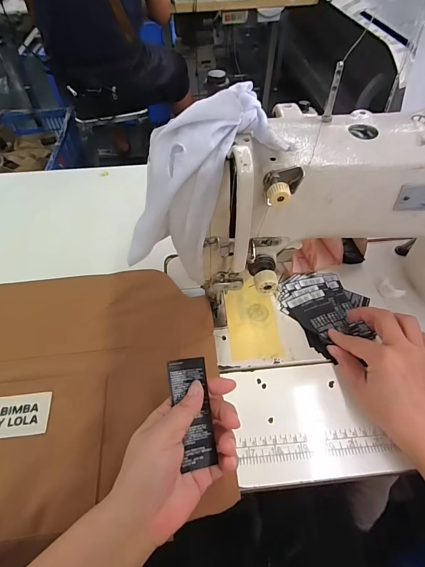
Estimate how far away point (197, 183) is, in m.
0.23
